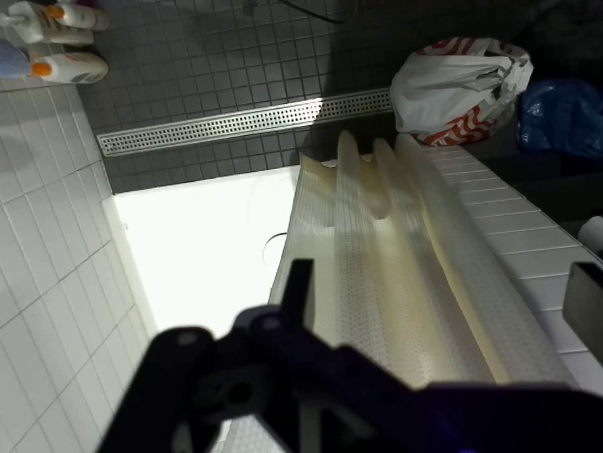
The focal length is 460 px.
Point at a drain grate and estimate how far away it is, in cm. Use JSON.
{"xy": [368, 102], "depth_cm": 144.0}
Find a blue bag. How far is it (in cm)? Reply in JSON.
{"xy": [580, 121], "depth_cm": 125.0}
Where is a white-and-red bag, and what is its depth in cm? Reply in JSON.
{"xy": [460, 80], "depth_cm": 121.8}
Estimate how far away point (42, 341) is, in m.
1.076
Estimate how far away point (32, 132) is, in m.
1.181
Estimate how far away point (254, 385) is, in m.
0.112
